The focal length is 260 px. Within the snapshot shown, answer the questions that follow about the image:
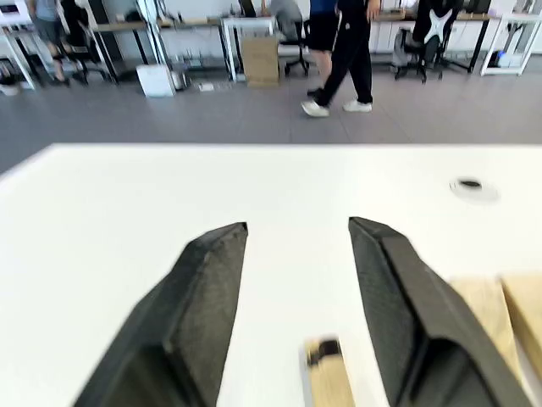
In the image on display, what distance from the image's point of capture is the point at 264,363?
7.43 inches

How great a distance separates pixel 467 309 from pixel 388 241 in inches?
0.87

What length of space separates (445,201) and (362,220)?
1.003 feet

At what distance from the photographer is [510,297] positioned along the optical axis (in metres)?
0.20

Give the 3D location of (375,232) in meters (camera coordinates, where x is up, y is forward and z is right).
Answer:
(-0.005, 0.075, 0.026)

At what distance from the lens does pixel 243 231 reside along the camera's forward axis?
0.10 meters

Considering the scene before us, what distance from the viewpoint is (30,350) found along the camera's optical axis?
201mm

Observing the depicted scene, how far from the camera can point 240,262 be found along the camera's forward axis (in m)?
0.09

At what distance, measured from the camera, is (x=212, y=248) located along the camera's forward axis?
0.07 m

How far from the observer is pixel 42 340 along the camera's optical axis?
0.21 meters

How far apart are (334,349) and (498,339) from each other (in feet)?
0.36

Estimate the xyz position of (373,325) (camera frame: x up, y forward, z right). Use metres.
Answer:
(-0.031, 0.074, 0.025)

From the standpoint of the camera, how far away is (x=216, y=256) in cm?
7.1

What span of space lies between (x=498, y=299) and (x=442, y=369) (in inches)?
7.85

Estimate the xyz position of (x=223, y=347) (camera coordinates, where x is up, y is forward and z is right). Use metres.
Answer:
(-0.037, 0.073, -0.018)

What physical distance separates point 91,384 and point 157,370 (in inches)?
0.43

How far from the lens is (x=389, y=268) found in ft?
0.20
